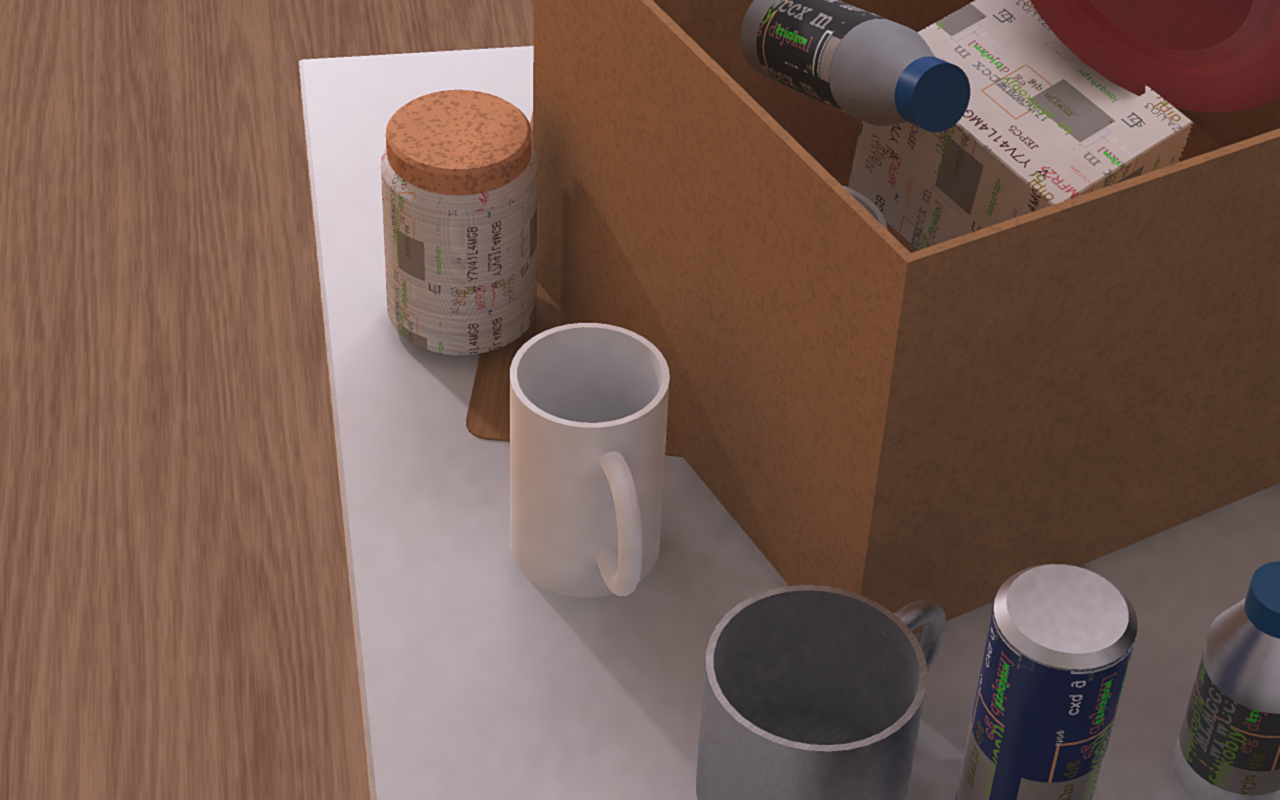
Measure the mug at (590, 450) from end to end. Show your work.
Physical span ≈ 12.2 cm
Opposite edges: (590, 323), (590, 597)
Span in the image = 597 - 323 = 274 px
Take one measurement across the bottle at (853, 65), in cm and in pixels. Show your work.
Physical span ≈ 4.4 cm
Opposite edges: (836, 108), (875, 14)
Span in the image = sqrt((875 - 836)^2 + (108 - 14)^2) = 102 px
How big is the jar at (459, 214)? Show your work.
Physical span ≈ 12.9 cm
Opposite edges: (459, 90), (459, 355)
Span in the image = 355 - 90 = 265 px
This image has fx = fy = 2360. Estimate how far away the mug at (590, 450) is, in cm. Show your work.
Depth = focal length * physical span / span in the image = 2360 * 12.2 / 274 = 105.1 cm
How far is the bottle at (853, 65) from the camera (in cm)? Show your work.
Depth = focal length * physical span / span in the image = 2360 * 4.4 / 102 = 101.8 cm
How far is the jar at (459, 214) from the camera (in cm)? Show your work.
Depth = focal length * physical span / span in the image = 2360 * 12.9 / 265 = 114.9 cm
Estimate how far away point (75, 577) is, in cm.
231.8
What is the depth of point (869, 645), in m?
0.960
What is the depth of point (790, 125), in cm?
123.8
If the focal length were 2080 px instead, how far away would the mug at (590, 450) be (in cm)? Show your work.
Depth = focal length * physical span / span in the image = 2080 * 12.2 / 274 = 92.6 cm
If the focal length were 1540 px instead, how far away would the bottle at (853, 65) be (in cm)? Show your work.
Depth = focal length * physical span / span in the image = 1540 * 4.4 / 102 = 66.4 cm
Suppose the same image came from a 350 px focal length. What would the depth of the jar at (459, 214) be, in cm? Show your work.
Depth = focal length * physical span / span in the image = 350 * 12.9 / 265 = 17.0 cm
